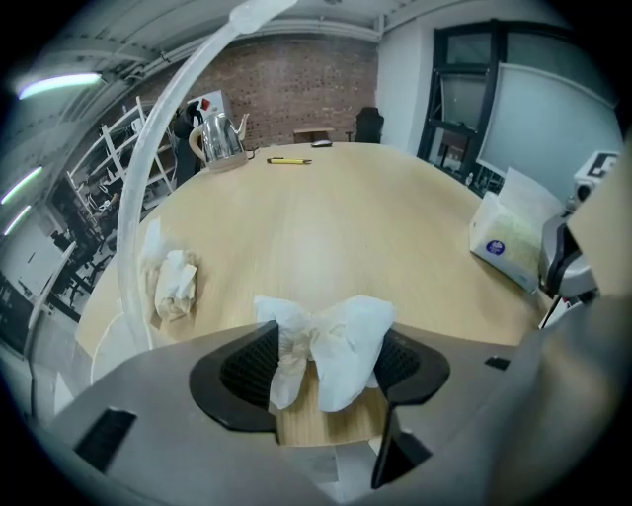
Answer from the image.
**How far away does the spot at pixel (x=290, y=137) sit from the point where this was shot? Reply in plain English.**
The spot at pixel (x=290, y=137) is at a depth of 94.4 inches.

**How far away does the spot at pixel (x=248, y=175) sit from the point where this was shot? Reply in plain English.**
The spot at pixel (x=248, y=175) is at a depth of 14.8 inches.

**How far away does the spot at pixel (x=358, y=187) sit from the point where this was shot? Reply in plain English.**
The spot at pixel (x=358, y=187) is at a depth of 11.5 inches.

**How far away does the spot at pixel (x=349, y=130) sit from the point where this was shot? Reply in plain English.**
The spot at pixel (x=349, y=130) is at a depth of 98.4 inches.

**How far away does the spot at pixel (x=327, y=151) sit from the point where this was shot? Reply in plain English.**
The spot at pixel (x=327, y=151) is at a depth of 21.4 inches.

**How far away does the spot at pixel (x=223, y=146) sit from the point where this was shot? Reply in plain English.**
The spot at pixel (x=223, y=146) is at a depth of 15.8 inches.

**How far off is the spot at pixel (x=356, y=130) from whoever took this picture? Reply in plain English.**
The z-distance from the camera to the spot at pixel (x=356, y=130) is 95.7 inches.

